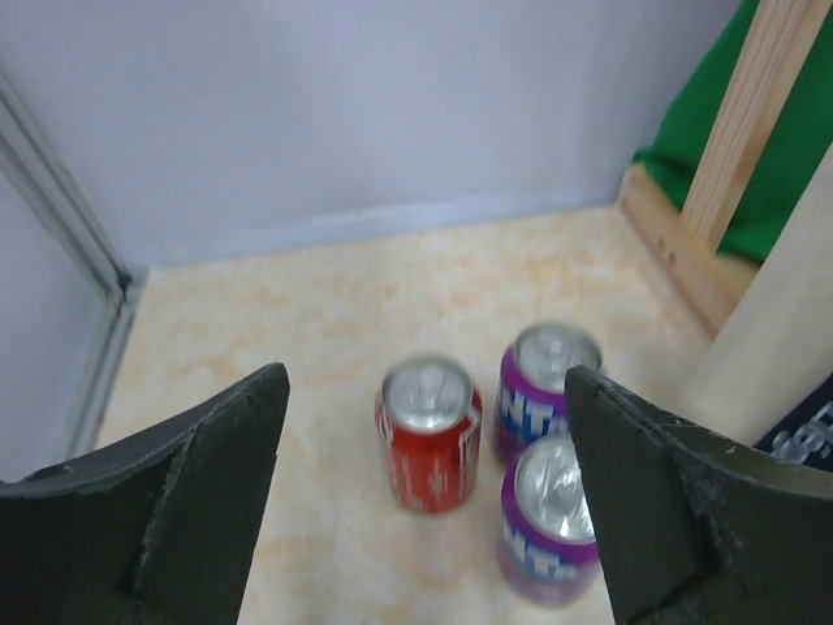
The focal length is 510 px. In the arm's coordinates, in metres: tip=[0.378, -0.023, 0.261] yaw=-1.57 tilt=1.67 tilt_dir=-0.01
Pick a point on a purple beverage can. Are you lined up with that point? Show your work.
Purple beverage can: pixel (530, 404)
Spot straight below the gripper: (455, 617)
Offset right in the image ≈ 0.051 m
Offset up in the image ≈ 0.085 m
Image right, in the arm's axes = (cos(yaw), sin(yaw)) = (cos(-1.57), sin(-1.57)) = (0.001, -1.000)
Image up, in the arm's axes = (-sin(yaw), cos(yaw)) = (1.000, 0.001)
Move = offset right × image right + offset up × image up = 0.051 × (0.001, -1.000) + 0.085 × (1.000, 0.001) = (0.085, -0.051) m
Goal = tip + move = (0.378, -0.023) + (0.085, -0.051) = (0.463, -0.074) m
Length of the move = √(0.085² + (-0.051)²) = 0.099 m
Lined up (within 0.02 m)? 0.099 ≥ 0.02, so no
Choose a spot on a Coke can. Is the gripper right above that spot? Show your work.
Coke can: pixel (430, 404)
Spot straight below the gripper: (455, 617)
Offset right in the image ≈ -0.008 m
Offset up in the image ≈ 0.078 m
Image right, in the arm's axes = (cos(yaw), sin(yaw)) = (cos(-1.57), sin(-1.57)) = (0.001, -1.000)
Image up, in the arm's axes = (-sin(yaw), cos(yaw)) = (1.000, 0.001)
Move = offset right × image right + offset up × image up = -0.008 × (0.001, -1.000) + 0.078 × (1.000, 0.001) = (0.078, 0.008) m
Goal = tip + move = (0.378, -0.023) + (0.078, 0.008) = (0.456, -0.015) m
Length of the move = √(0.078² + 0.008²) = 0.078 m
Lined up (within 0.02 m)? 0.078 ≥ 0.02, so no
